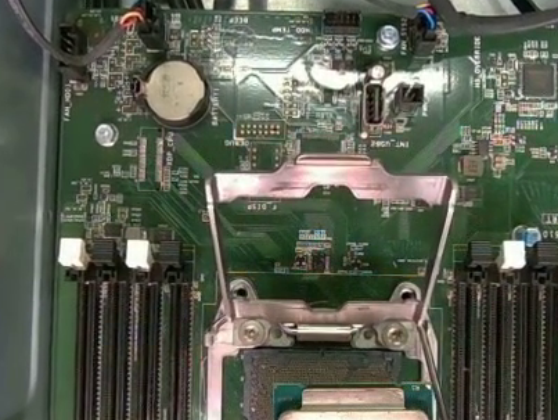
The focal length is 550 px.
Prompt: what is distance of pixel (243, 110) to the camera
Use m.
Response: 0.188 meters, roughly.

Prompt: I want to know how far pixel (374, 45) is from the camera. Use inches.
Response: Its depth is about 7.4 inches.

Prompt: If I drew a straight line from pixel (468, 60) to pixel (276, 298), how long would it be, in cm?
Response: 10.4 centimeters or so.

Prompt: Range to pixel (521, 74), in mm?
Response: It's roughly 184 millimeters from the lens.

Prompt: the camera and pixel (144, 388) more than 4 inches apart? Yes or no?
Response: yes

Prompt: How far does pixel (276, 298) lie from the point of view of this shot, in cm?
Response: Estimated at 18.1 centimeters.

